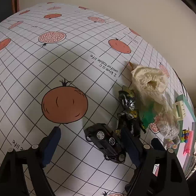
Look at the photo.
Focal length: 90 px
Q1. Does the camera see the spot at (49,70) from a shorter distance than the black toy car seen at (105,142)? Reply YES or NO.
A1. NO.

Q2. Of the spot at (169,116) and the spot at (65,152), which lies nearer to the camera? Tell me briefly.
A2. The spot at (65,152).

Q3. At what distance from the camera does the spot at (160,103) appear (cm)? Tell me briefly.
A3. The depth is 13.3 cm.

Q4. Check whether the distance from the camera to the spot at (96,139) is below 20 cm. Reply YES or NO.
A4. YES.

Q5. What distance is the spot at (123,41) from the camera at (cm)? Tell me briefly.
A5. It's 24.6 cm away.

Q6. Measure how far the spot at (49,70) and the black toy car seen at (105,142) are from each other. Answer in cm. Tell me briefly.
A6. I'd say 14.6 cm.

